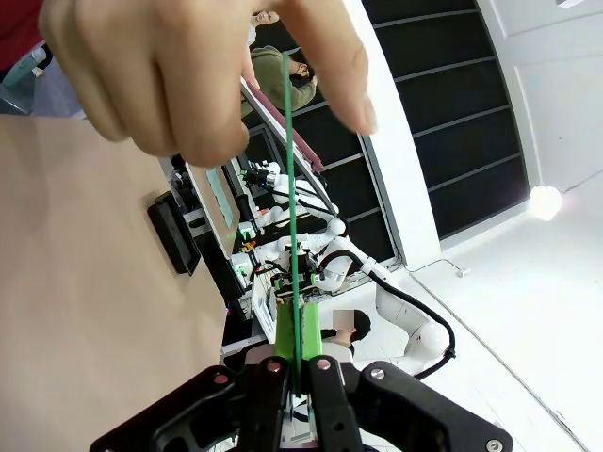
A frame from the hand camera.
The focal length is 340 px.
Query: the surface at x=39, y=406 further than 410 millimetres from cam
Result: no
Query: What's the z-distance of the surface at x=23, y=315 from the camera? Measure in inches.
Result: 9.7 inches
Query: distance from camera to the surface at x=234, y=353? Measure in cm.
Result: 210.9 centimetres
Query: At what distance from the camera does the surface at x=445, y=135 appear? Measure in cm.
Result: 480.4 centimetres
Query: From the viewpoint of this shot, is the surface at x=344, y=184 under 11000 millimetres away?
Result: yes
